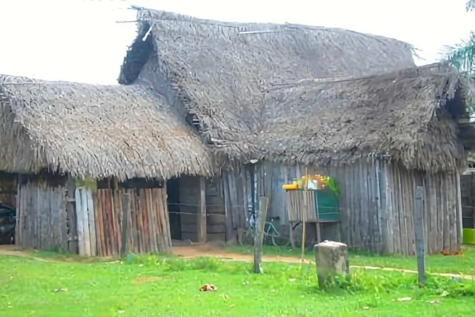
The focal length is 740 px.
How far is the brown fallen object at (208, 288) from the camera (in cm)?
1005.5
